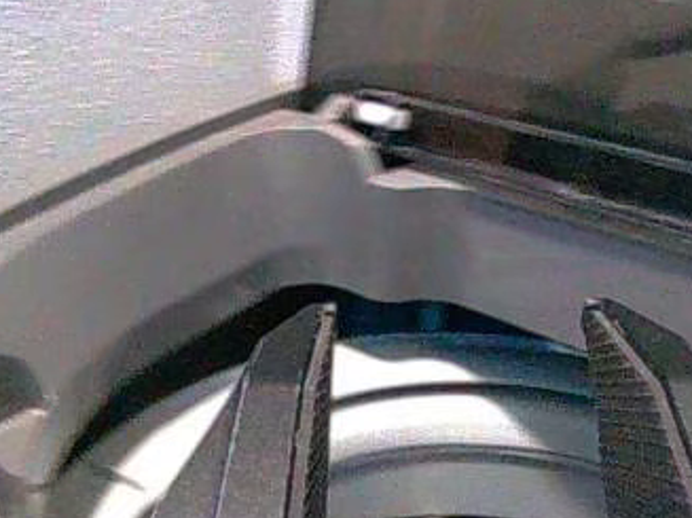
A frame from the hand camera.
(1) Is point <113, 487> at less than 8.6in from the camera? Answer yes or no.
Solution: No
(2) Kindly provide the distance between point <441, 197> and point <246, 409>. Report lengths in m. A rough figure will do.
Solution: 0.33m
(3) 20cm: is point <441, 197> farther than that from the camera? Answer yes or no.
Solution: Yes
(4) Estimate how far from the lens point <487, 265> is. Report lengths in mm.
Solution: 412mm
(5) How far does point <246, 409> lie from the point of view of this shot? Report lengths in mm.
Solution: 87mm
